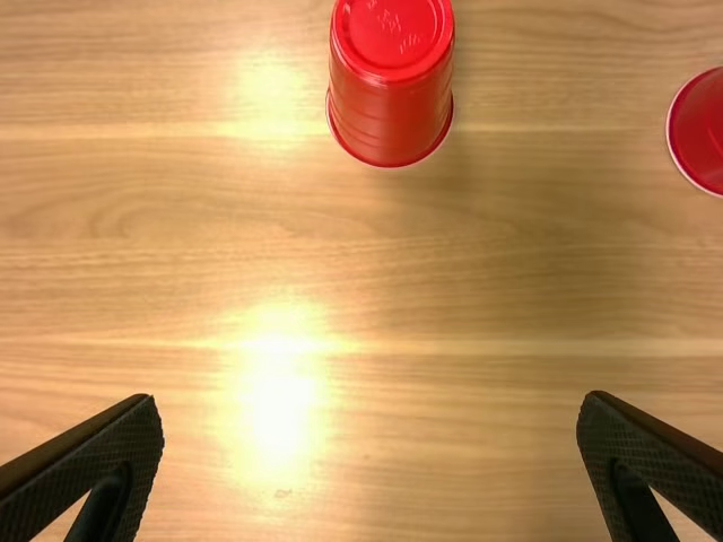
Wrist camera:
Relative to the camera, the spot at 155,522 sits at a depth of 13.0 inches.
Along the camera's viewing axis, the spot at 116,259 is 13.2 inches out.
The camera depth at the spot at 264,379 is 13.0 inches.
Seen from the camera, the spot at 539,273 lies at a depth of 12.8 inches.
The estimated distance from the spot at 116,259 to the spot at 231,470 is 7.2 inches.
The spot at 231,470 has a depth from the camera of 13.0 inches.
